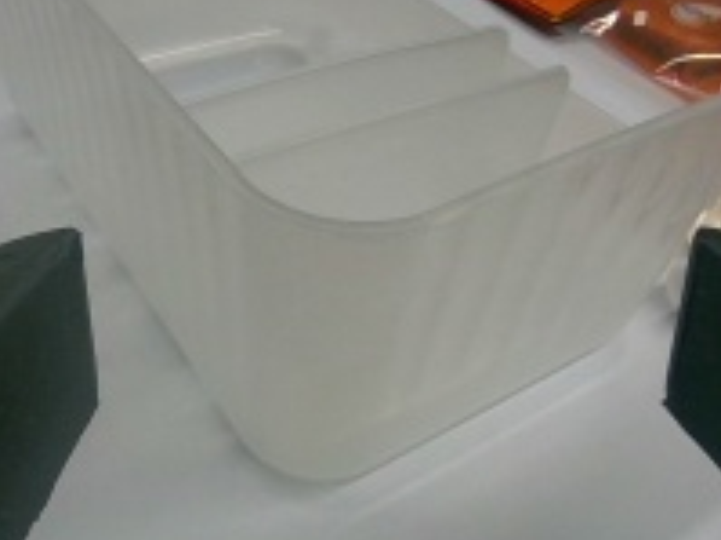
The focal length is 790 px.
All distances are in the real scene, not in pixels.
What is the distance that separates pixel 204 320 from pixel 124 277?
0.232ft

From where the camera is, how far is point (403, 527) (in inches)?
7.32

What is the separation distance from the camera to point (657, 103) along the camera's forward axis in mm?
359

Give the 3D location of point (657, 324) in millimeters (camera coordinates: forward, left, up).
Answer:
(250, -93, -17)

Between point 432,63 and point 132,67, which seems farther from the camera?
point 432,63

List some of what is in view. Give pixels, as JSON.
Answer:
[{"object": "container", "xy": [382, 222]}]

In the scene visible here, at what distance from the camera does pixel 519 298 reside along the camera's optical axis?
0.568 ft

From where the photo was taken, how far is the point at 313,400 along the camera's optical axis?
0.531 ft

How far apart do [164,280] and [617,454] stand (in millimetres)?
127

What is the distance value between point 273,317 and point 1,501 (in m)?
0.073

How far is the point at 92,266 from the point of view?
244 mm

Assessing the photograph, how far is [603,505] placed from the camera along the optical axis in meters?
0.197

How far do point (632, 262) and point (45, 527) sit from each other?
0.512ft

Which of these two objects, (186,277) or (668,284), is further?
(668,284)

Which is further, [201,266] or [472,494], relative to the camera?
[472,494]

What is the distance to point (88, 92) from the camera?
0.635 feet

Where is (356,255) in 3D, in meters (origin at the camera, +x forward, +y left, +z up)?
(0.128, 0.001, 0.002)

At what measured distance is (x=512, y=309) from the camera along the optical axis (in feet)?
0.575
